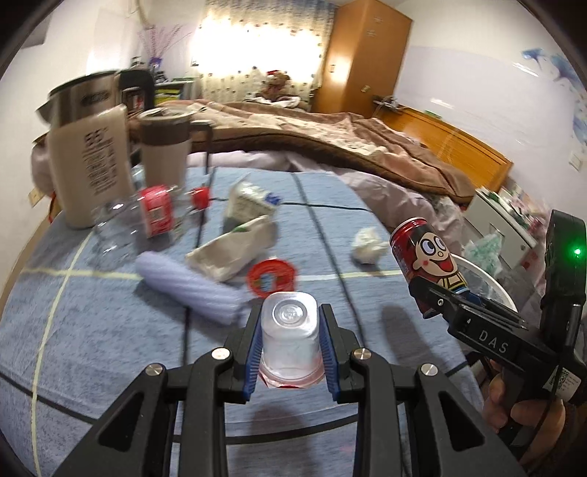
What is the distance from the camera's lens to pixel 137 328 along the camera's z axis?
6.19 inches

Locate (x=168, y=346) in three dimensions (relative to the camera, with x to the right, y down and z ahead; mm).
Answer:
(-100, 77, 155)

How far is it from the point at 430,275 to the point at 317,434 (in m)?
0.15

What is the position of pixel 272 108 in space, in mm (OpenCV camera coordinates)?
(-139, -1135, 1521)

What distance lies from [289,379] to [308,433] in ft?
0.23

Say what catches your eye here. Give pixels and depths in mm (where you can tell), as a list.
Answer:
- plastic bottle (147, 213): 208 mm
- purple foam sleeve (187, 288): 171 mm
- red lid (272, 277): 203 mm
- blue tablecloth (110, 330): 145 mm
- crumpled tissue (367, 240): 265 mm
- clear plastic jelly cup (290, 336)

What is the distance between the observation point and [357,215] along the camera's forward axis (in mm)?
371

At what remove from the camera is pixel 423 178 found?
80.8 cm

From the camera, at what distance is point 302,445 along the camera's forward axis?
0.12m

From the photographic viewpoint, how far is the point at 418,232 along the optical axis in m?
0.18

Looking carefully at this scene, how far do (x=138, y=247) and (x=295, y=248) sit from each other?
192mm

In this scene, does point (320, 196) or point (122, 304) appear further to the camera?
point (320, 196)

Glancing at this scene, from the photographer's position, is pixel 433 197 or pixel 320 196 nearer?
pixel 320 196

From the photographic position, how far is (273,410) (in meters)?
0.14

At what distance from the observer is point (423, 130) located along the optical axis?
4.476 ft

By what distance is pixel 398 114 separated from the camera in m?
1.58

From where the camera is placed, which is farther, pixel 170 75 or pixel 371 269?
pixel 170 75

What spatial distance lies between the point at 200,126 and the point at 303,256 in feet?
0.79
